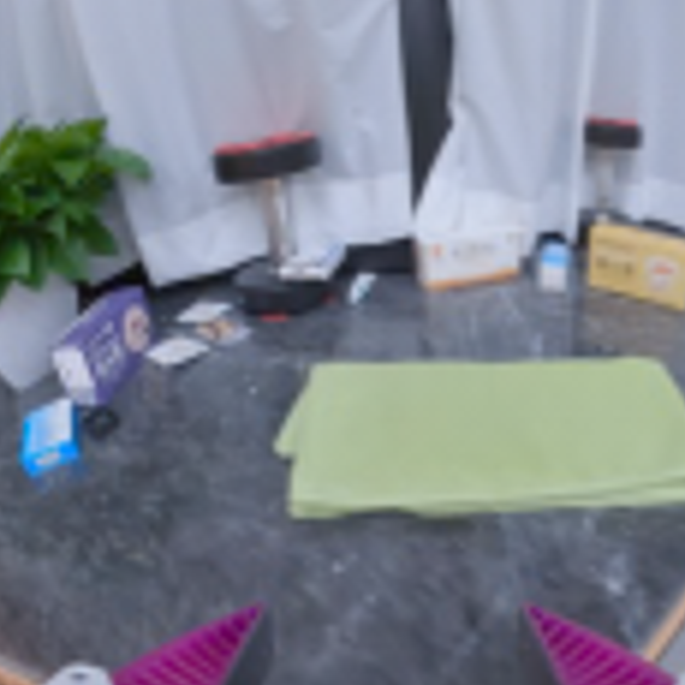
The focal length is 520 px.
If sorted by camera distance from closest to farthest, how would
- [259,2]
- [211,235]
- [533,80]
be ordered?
[259,2], [533,80], [211,235]

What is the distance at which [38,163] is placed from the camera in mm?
595

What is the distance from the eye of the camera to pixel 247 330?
2.545 feet

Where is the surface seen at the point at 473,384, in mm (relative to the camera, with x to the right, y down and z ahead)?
(135, 41, 526)

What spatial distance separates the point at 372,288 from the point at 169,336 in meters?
0.334

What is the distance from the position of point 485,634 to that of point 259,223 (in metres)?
0.756

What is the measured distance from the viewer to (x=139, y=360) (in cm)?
72.3

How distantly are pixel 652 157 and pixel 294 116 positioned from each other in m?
0.792

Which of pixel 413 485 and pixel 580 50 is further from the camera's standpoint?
pixel 580 50

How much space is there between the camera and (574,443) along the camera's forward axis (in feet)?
1.397

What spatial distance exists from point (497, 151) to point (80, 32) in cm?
68.0

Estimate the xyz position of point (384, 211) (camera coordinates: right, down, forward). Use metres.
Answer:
(0.063, -0.214, 0.826)

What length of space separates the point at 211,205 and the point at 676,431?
756 mm

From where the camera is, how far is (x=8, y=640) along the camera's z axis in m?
0.323

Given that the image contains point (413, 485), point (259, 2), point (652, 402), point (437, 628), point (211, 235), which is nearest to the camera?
point (437, 628)

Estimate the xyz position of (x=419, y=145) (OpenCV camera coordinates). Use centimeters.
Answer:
(11.7, -32.1, 79.6)

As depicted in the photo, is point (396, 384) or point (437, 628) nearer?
point (437, 628)

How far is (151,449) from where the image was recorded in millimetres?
544

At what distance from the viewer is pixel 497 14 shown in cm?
68.0

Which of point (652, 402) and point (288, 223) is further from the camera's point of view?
point (288, 223)

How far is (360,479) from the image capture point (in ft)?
1.412

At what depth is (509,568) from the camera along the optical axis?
0.345 meters

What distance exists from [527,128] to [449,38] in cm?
19.7
